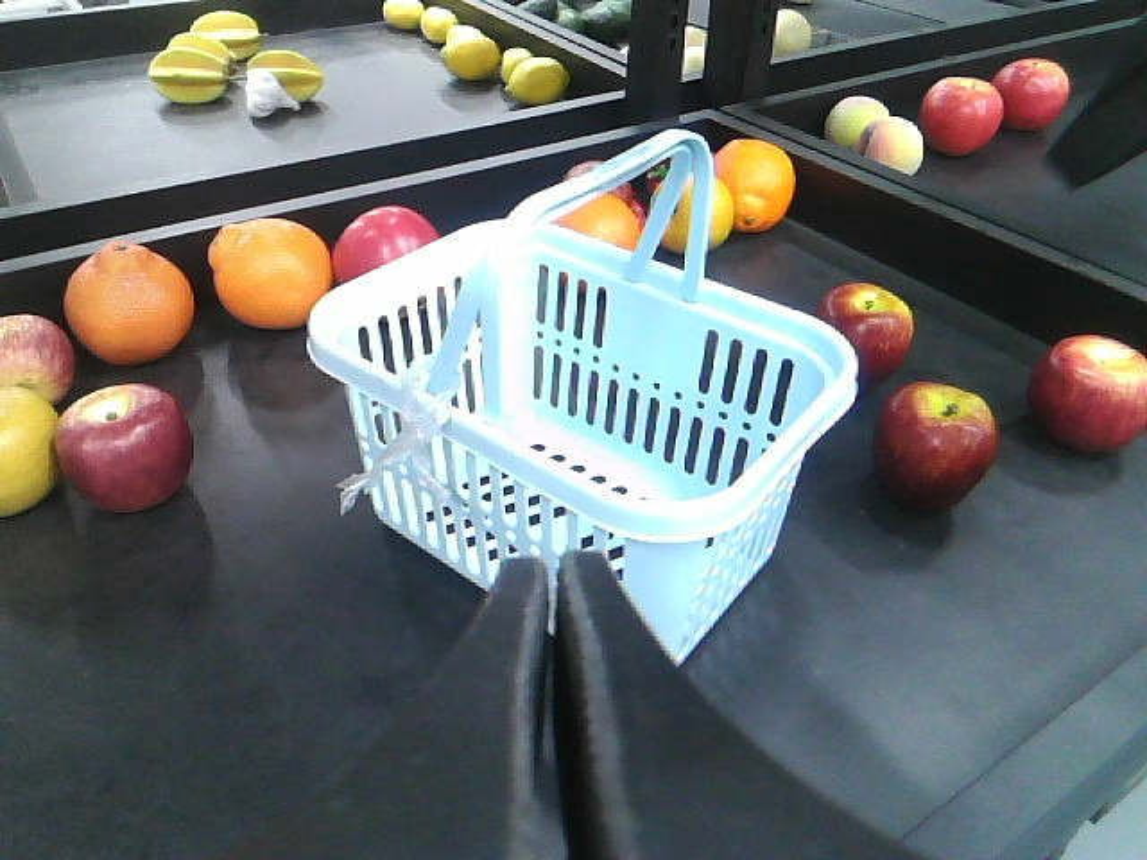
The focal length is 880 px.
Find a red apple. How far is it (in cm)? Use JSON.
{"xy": [126, 447], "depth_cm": 55.2}
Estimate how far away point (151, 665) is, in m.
0.49
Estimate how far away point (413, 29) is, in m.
1.51
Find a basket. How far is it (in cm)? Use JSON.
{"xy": [560, 393], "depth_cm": 64.0}
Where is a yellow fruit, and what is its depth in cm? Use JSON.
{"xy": [29, 473], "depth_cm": 56.2}
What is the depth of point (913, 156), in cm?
98.9
